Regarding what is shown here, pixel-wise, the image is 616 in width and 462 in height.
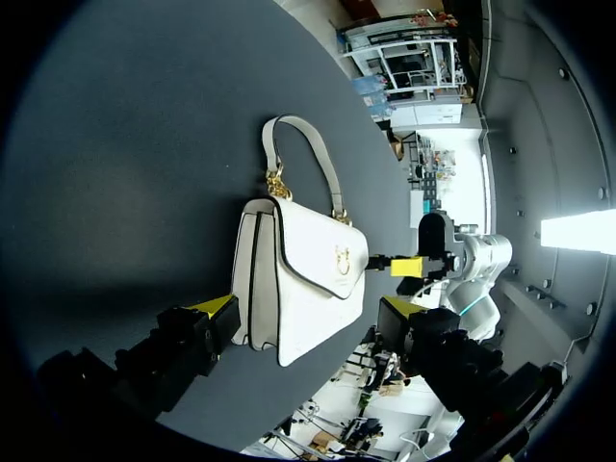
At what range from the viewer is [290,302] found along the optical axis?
0.15 meters

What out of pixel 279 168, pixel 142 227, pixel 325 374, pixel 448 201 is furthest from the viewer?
pixel 448 201

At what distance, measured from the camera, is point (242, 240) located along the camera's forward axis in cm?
16.8

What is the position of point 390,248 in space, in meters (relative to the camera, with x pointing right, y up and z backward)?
(0.315, -0.074, -0.733)

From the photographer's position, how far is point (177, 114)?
0.12 meters

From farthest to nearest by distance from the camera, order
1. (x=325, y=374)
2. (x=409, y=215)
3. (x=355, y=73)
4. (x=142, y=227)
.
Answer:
1. (x=355, y=73)
2. (x=409, y=215)
3. (x=325, y=374)
4. (x=142, y=227)

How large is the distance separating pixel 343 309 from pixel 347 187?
9.05 inches

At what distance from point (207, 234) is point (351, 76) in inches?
150.64

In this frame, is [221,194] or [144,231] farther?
[221,194]

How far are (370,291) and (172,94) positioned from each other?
57.3 cm

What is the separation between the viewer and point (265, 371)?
0.654 feet

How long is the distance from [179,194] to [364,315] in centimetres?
51.4

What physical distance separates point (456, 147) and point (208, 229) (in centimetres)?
678.0

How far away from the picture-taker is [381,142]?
2.106 ft

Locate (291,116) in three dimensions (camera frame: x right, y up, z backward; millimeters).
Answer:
(-19, 130, -210)

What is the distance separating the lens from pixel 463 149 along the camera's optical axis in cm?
441.1

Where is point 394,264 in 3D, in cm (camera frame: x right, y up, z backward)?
(11.1, -4.5, -24.3)

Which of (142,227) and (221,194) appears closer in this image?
(142,227)

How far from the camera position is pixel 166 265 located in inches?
4.72

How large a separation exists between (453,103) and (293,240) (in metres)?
5.27

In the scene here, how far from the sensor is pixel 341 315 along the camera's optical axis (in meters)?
0.24

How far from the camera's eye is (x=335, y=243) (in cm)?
21.9

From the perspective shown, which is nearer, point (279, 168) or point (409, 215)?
point (279, 168)
